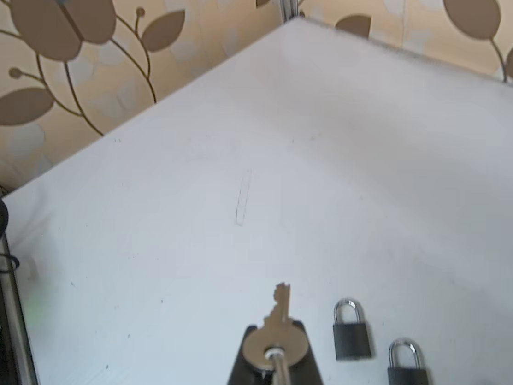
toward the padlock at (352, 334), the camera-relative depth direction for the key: farther
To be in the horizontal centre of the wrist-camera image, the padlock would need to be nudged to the left.
